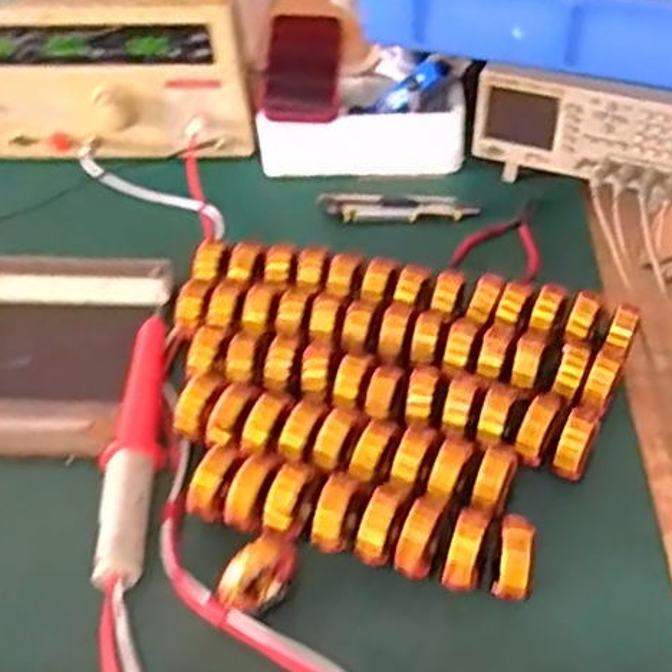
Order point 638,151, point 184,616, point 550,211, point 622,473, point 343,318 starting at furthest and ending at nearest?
point 550,211, point 638,151, point 343,318, point 622,473, point 184,616

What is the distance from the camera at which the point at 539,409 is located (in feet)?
1.947

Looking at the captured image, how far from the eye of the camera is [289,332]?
0.675 meters

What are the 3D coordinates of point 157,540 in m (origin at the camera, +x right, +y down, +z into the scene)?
(-0.126, 0.145, 0.590)

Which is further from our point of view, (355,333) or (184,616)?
(355,333)

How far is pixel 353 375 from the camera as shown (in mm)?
637

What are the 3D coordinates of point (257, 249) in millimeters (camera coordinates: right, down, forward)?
(-67, -75, 747)

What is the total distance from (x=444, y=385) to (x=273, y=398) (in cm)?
13.1

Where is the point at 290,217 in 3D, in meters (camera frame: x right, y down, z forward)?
(-0.044, -0.116, 0.845)

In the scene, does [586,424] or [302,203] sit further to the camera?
[302,203]

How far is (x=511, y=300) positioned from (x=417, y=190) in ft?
0.774

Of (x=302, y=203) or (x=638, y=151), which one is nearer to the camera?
(x=638, y=151)

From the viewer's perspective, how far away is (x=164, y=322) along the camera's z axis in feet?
2.392

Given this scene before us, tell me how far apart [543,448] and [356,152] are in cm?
40.3

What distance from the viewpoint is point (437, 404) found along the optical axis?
24.34 inches

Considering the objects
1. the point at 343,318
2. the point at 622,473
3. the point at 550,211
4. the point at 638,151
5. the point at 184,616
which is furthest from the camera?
the point at 550,211

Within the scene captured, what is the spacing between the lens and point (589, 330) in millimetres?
663

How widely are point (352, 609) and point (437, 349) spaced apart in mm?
212

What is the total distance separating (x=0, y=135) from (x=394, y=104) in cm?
41.1

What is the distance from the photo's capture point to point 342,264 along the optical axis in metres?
0.728

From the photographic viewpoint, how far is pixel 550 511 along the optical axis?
60.2cm

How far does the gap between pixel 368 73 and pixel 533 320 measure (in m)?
0.362

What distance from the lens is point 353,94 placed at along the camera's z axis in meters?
0.906
